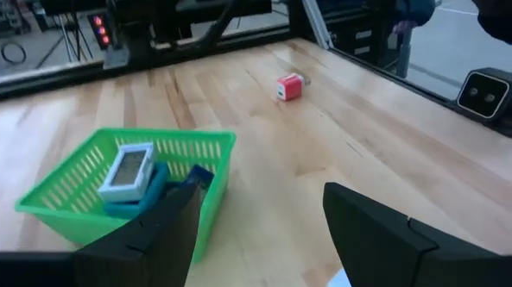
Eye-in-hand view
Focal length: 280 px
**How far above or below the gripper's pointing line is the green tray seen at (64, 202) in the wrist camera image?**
7.5 cm down.

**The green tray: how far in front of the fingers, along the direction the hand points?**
11.3 cm.

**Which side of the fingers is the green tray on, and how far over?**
16.2 cm to the left.

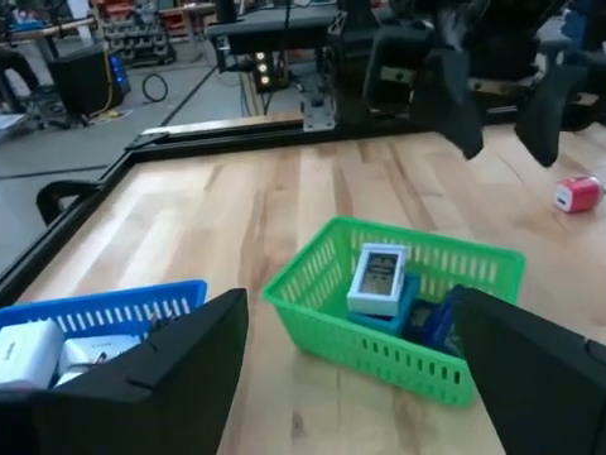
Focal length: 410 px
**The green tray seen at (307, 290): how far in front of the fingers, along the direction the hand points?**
18.2 cm.

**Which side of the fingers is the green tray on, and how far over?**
1.9 cm to the left.

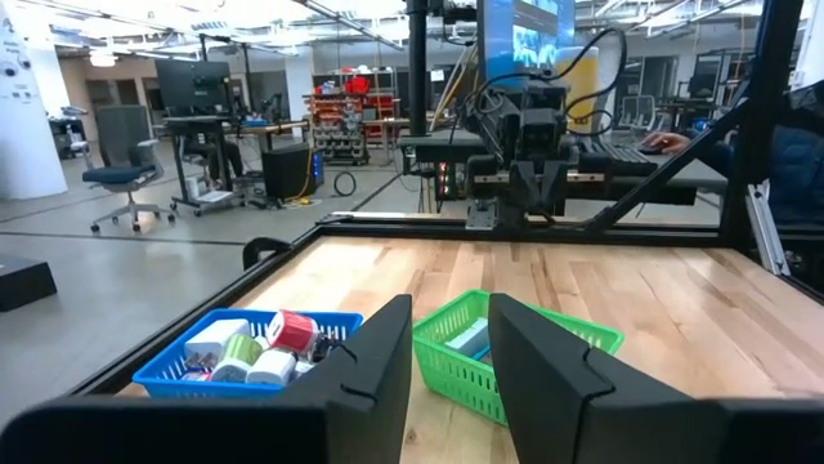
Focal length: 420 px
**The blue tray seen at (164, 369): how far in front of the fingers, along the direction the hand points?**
17.8 cm.

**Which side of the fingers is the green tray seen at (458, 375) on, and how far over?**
2.3 cm to the right.

